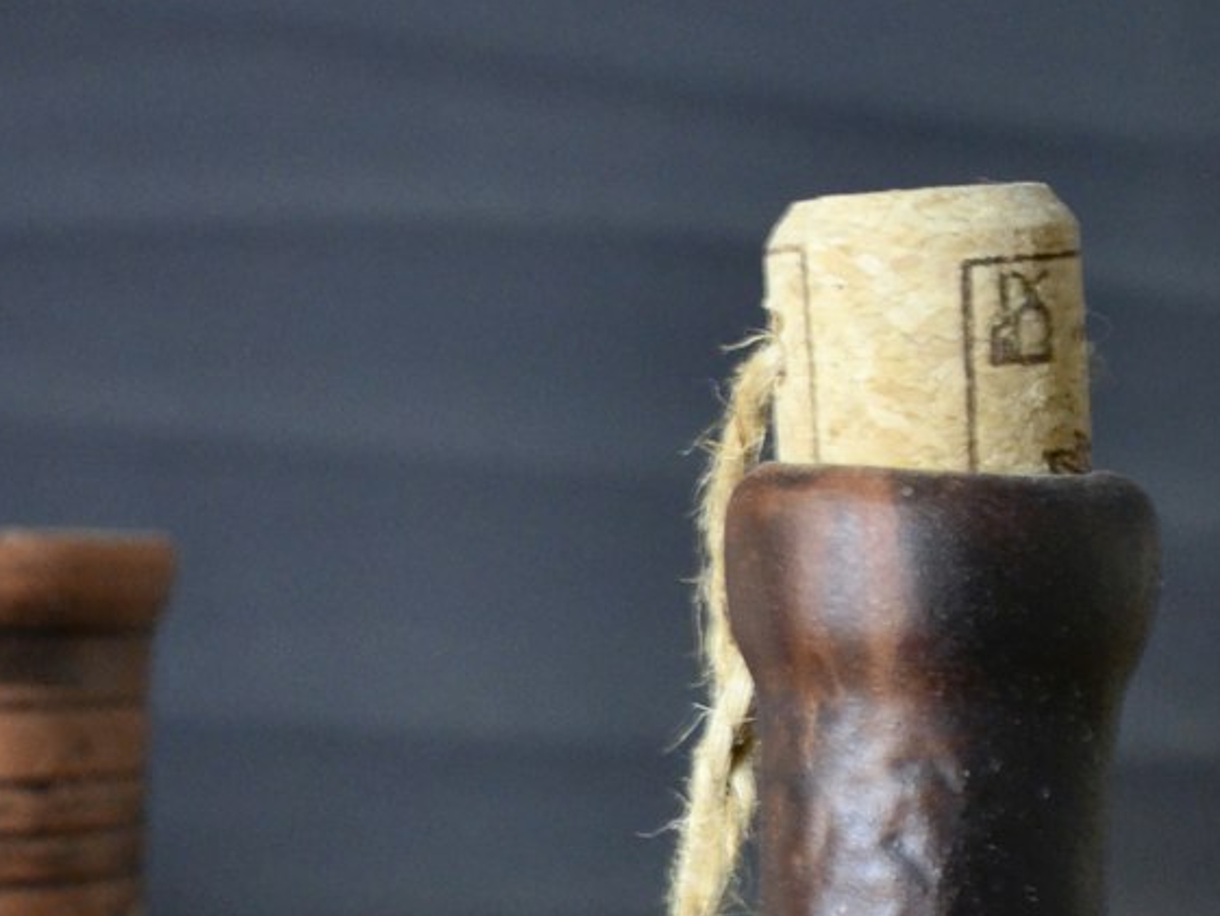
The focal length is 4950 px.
Give the 3D distance separating the cork stopper seen at (929, 331) and the spot at pixel (960, 588). Report lengths in inches. Roughly 0.9 inches
Give the 3D distance separating the spot at pixel (1040, 484) and the spot at pixel (812, 531). Report lengths in inches. Roughly 0.7 inches
For this image, determine the depth of the cork stopper seen at (929, 331). Report lengths in inches. Roughly 15.0 inches
From the camera, how far is the spot at pixel (812, 531) in inches? Roughly 14.8 inches
Could you estimate how far the spot at pixel (1040, 484) is from the camera in inches? Roughly 14.7 inches
